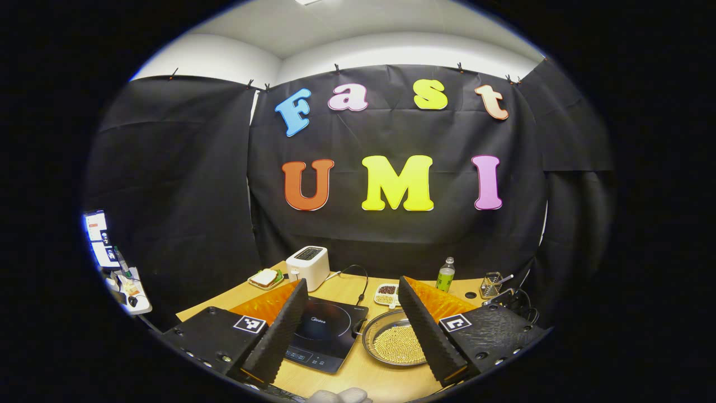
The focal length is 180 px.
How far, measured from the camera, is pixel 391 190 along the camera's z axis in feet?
2.69

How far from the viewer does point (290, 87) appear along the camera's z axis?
0.91 meters

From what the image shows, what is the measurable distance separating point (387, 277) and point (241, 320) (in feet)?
2.89

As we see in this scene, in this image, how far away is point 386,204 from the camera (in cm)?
82.9

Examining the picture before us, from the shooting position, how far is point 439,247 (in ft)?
2.53

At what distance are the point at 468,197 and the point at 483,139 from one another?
0.36 meters

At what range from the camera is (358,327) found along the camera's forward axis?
15.65 inches

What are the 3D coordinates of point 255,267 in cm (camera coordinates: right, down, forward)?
(-64.4, 45.8, 94.3)

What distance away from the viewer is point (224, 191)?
2.682ft

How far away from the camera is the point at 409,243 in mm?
802

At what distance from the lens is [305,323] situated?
393 millimetres

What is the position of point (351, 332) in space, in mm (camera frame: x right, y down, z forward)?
(-15, 393, 365)

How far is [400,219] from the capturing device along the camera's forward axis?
813mm

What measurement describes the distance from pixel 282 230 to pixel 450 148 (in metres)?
1.02

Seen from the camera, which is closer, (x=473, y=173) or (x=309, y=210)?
(x=473, y=173)

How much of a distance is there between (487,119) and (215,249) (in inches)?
66.58

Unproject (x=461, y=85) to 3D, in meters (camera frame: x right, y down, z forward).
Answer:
(0.598, -0.763, 0.660)

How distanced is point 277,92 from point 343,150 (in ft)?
2.52

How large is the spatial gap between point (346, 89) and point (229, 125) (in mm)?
759
